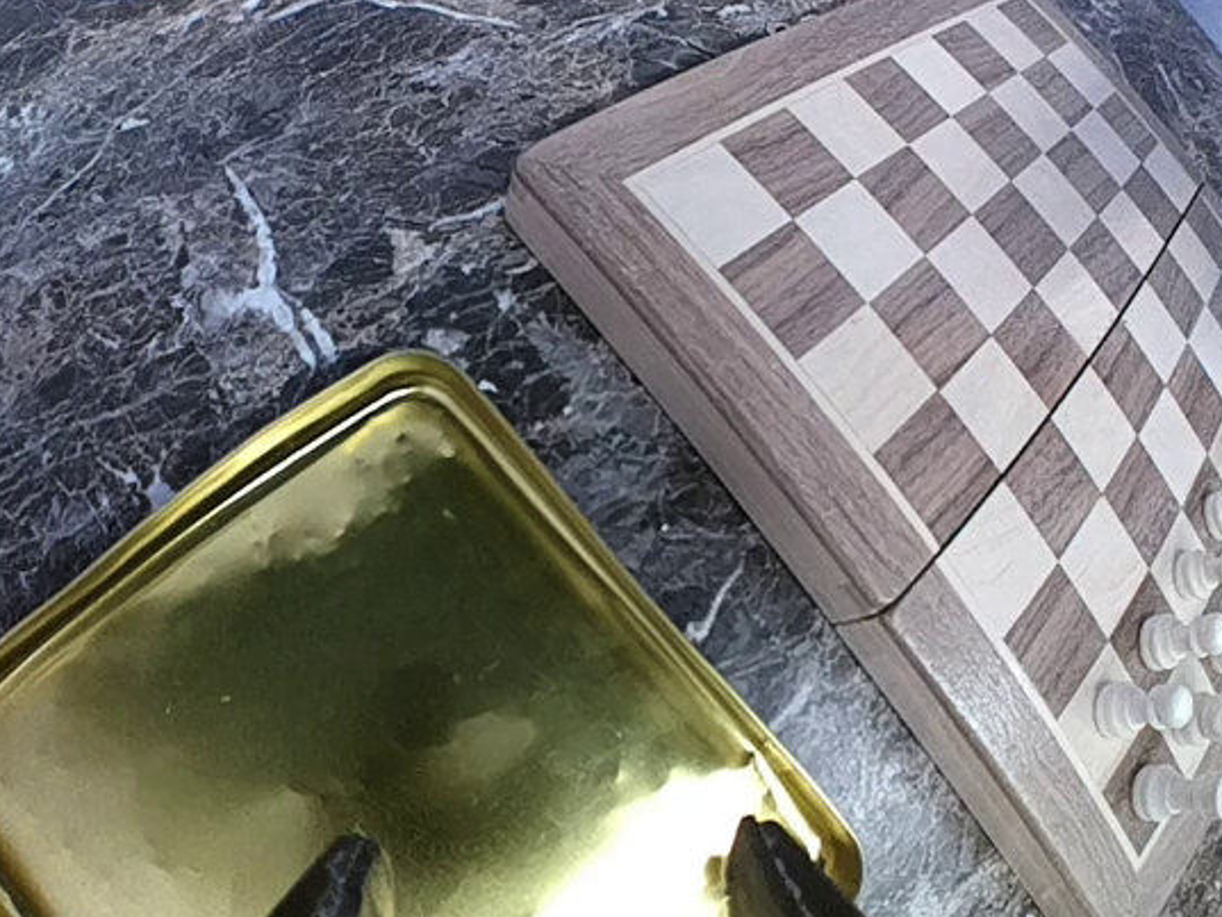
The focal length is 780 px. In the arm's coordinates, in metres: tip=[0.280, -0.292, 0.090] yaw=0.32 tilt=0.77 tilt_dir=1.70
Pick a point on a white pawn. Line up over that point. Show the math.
White pawn: at (1166, 795)
Going straight down, the gripper lands at: (498, 801)
Error right in the picture ≈ 0.175 m
Error up in the picture ≈ -0.021 m
Picture right, in the arm's axes = (cos(yaw), sin(yaw)) = (cos(0.32), sin(0.32)) = (0.949, 0.315)
Picture up, in the arm's axes = (-sin(yaw), cos(yaw)) = (-0.315, 0.949)
Move = error right · picture right + error up · picture up = 0.175 · (0.949, 0.315) + (-0.021) · (-0.315, 0.949) = (0.173, 0.035) m
Goal = tip + move = (0.280, -0.292) + (0.173, 0.035) = (0.453, -0.257) m
Distance to move = √(0.173² + 0.035²) = 0.177 m
Lined up to begin with (within 0.02 m)? 0.177 ≥ 0.02, so no
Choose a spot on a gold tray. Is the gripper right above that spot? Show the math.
Gold tray: at (372, 631)
Going straight down, the gripper lands at: (498, 801)
Error right in the picture ≈ -0.029 m
Error up in the picture ≈ 0.038 m
Picture right, in the arm's axes = (cos(yaw), sin(yaw)) = (cos(0.32), sin(0.32)) = (0.949, 0.315)
Picture up, in the arm's axes = (-sin(yaw), cos(yaw)) = (-0.315, 0.949)
Move = error right · picture right + error up · picture up = -0.029 · (0.949, 0.315) + 0.038 · (-0.315, 0.949) = (-0.039, 0.027) m
Goal = tip + move = (0.280, -0.292) + (-0.039, 0.027) = (0.241, -0.265) m
Distance to move = √((-0.039)² + 0.027²) = 0.047 m
Lined up (within 0.02 m)? 0.047 ≥ 0.02, so no
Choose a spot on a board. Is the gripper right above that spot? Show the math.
Board: at (897, 249)
Going straight down, the gripper lands at: (498, 801)
Error right in the picture ≈ 0.107 m
Error up in the picture ≈ 0.137 m
Picture right, in the arm's axes = (cos(yaw), sin(yaw)) = (cos(0.32), sin(0.32)) = (0.949, 0.315)
Picture up, in the arm's axes = (-sin(yaw), cos(yaw)) = (-0.315, 0.949)
Move = error right · picture right + error up · picture up = 0.107 · (0.949, 0.315) + 0.137 · (-0.315, 0.949) = (0.058, 0.164) m
Goal = tip + move = (0.280, -0.292) + (0.058, 0.164) = (0.338, -0.128) m
Distance to move = √(0.058² + 0.164²) = 0.174 m
Lined up (within 0.02 m)? 0.174 ≥ 0.02, so no
